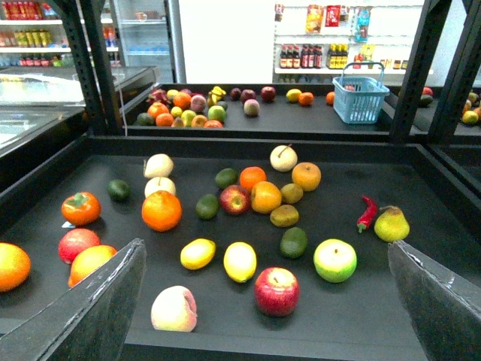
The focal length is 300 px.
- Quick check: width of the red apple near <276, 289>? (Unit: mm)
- 79 millimeters
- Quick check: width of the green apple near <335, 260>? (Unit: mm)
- 83 millimeters
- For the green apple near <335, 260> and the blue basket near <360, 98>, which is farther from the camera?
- the blue basket
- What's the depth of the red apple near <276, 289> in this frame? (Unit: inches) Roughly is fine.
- 20 inches
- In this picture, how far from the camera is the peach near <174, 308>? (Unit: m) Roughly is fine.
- 0.48 meters
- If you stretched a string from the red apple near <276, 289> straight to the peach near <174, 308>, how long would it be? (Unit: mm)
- 172 millimeters
